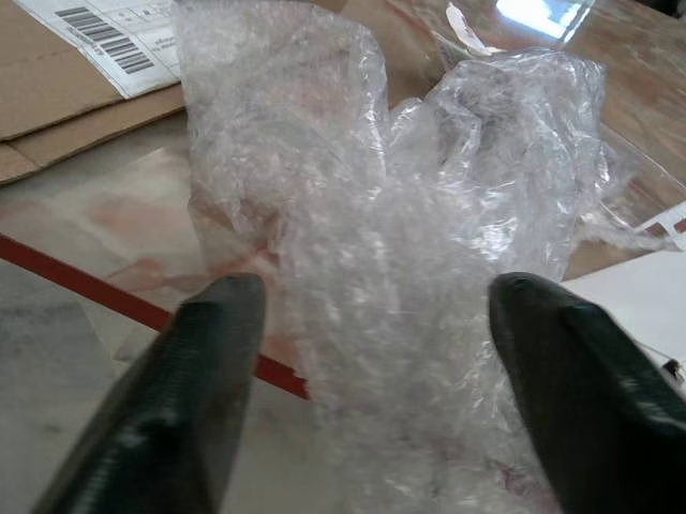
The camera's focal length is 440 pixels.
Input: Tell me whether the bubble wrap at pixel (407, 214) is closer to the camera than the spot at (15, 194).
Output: yes
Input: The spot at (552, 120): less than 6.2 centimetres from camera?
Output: no
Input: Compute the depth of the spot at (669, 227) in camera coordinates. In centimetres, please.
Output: 25.2 centimetres
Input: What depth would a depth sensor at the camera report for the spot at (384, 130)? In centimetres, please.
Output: 11.6 centimetres
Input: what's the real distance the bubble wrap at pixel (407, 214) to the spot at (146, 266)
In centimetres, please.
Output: 9.0 centimetres
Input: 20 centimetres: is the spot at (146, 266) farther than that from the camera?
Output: no
